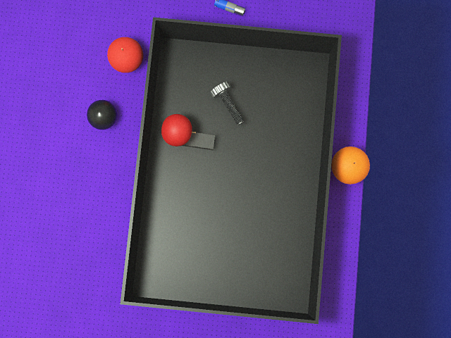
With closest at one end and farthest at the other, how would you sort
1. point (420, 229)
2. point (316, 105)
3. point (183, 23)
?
1. point (183, 23)
2. point (316, 105)
3. point (420, 229)

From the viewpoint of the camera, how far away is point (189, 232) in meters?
1.413

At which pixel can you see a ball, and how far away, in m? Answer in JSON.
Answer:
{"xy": [101, 115], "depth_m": 1.378}

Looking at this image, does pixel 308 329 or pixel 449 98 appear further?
pixel 449 98

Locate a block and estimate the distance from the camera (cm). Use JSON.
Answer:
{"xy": [201, 141], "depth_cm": 141.3}

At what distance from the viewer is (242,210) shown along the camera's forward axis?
4.653 ft

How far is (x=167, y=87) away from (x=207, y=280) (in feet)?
1.454

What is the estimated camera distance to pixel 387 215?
7.525 feet

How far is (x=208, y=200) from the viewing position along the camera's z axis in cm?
142.0

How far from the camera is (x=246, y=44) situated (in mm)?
1445

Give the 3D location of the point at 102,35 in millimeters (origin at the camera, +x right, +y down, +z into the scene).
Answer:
(-283, -307, 1464)

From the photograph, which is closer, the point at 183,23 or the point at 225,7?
the point at 183,23

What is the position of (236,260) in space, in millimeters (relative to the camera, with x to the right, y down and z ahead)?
(24, 203, 1406)

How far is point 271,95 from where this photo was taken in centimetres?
144.6

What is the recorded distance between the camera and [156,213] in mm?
1417

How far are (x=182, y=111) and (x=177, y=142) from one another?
0.111 m

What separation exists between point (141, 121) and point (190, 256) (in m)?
0.320

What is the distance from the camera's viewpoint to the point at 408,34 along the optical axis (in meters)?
2.366

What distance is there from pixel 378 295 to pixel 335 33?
1.142 metres
